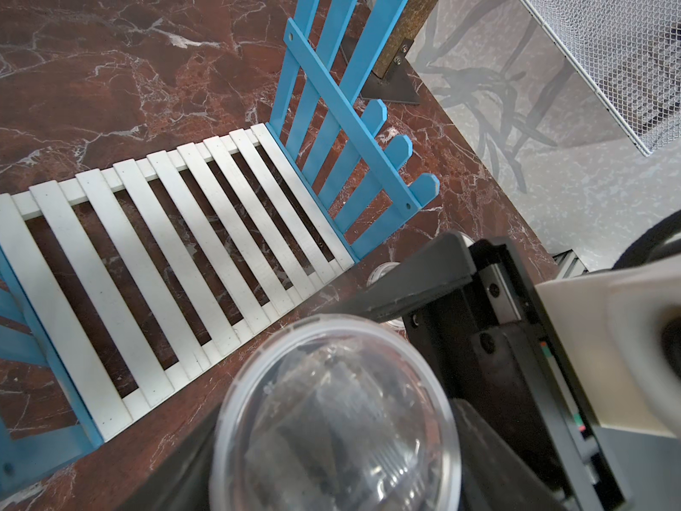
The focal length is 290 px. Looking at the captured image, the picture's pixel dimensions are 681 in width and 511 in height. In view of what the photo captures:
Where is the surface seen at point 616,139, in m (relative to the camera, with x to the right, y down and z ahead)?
(0.470, -0.186, 0.488)

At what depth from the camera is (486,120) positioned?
0.618 metres

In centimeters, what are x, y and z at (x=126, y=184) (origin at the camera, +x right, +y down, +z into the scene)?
(-21.1, -6.6, 28.1)

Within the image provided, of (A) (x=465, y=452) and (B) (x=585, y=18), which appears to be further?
(B) (x=585, y=18)

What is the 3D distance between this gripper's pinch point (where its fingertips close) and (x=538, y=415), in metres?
0.069

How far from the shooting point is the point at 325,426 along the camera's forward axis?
0.085 metres

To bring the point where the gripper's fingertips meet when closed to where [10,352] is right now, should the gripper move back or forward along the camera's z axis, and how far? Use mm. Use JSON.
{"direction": "forward", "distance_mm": 80}

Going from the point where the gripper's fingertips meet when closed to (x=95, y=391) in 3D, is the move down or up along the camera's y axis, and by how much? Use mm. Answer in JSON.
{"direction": "down", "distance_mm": 48}

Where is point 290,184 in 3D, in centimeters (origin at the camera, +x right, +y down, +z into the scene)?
(-6.2, -8.3, 36.0)

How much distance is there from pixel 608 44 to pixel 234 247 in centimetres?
57.7

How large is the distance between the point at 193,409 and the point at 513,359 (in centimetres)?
26.3

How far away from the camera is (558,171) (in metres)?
0.565

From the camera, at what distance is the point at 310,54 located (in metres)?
0.268

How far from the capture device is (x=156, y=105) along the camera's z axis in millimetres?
345

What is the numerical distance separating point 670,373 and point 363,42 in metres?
0.250

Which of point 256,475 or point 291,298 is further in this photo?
point 291,298

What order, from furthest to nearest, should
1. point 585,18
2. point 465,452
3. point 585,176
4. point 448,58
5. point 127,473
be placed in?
point 448,58 → point 585,176 → point 585,18 → point 127,473 → point 465,452

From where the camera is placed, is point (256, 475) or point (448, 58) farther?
point (448, 58)

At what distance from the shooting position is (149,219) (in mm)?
279

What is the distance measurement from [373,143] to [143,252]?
0.232 metres

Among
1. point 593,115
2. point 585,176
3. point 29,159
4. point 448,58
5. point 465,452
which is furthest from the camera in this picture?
point 448,58

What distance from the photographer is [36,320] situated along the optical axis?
220 millimetres

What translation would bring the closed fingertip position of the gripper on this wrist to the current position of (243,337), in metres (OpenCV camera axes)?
(-0.094, 0.025, 0.182)

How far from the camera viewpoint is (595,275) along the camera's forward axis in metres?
0.091

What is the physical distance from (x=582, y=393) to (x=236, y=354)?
26.6cm

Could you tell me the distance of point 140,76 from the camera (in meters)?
0.350

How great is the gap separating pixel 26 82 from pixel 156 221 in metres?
0.200
